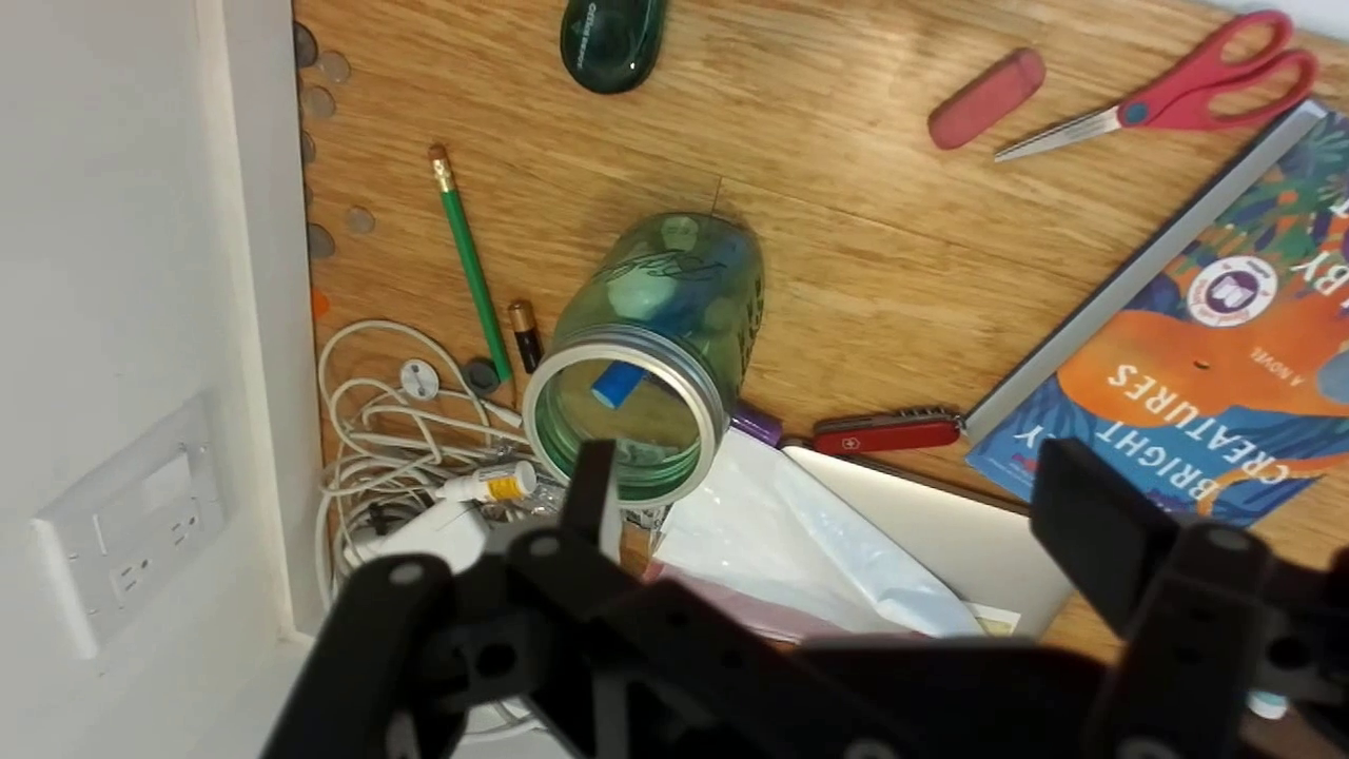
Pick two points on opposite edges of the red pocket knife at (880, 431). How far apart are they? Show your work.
Physical span ≈ 9.3 cm
Edge pixels: (809, 439), (963, 423)
Apparent span = sqrt((963 - 809)^2 + (439 - 423)^2) = 155 px
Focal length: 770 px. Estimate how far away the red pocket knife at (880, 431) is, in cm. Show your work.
Distance = focal length * physical span / apparent span = 770 * 9.3 / 155 = 46.2 cm
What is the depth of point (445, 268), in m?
0.505
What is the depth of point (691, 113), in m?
0.419
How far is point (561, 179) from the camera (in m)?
0.455
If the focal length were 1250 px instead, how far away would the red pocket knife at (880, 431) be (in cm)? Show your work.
Distance = focal length * physical span / apparent span = 1250 * 9.3 / 155 = 75.0 cm
